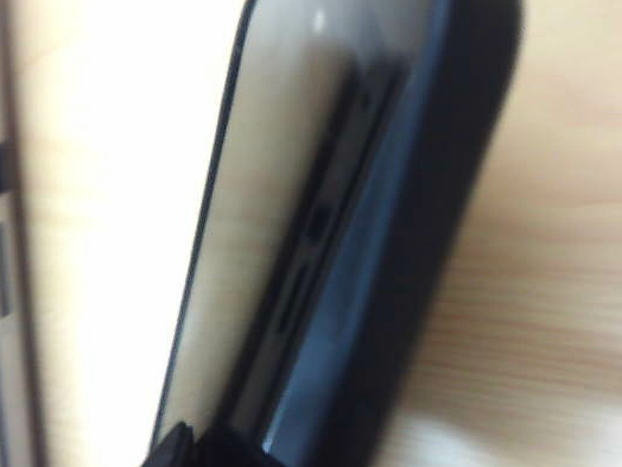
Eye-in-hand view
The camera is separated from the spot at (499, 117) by 4in.
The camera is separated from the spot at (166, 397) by 6in.
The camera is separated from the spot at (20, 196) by 6in.
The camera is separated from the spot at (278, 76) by 5in.
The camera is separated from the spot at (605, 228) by 4in.
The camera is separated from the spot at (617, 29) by 4in.
